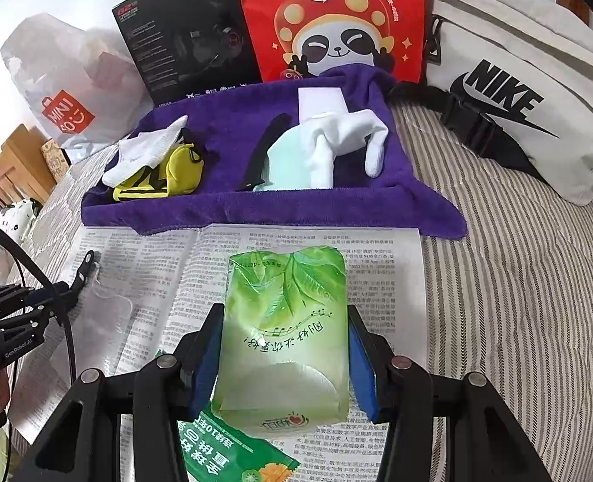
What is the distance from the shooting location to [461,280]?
0.166m

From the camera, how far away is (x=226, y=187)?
246 millimetres

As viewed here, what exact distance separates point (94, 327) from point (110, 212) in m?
0.116

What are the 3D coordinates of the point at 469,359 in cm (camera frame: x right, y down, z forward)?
(11.4, 7.7, 13.5)

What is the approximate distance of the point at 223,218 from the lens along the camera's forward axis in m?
0.213

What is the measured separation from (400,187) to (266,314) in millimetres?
126

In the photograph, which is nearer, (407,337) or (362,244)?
(407,337)

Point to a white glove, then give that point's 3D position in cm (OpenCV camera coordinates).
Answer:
(344, 138), at (3.8, -8.0, 19.6)

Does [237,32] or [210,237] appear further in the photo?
[237,32]

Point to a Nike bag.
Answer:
[509,95]

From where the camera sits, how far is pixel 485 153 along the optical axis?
22.6 centimetres

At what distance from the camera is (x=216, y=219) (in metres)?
0.214

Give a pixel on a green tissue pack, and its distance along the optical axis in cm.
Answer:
(285,330), 10.0 cm

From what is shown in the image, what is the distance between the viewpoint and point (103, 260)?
0.226 m

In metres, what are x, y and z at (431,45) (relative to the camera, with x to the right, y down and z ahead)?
(0.174, -0.244, 0.237)

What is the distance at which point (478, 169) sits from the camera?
0.737 feet

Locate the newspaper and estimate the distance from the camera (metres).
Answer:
(383, 260), 0.178 metres

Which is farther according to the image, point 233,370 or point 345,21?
point 345,21

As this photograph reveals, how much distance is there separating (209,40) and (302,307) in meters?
0.388

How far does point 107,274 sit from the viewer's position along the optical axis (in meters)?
0.215

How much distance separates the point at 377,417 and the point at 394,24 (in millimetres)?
368
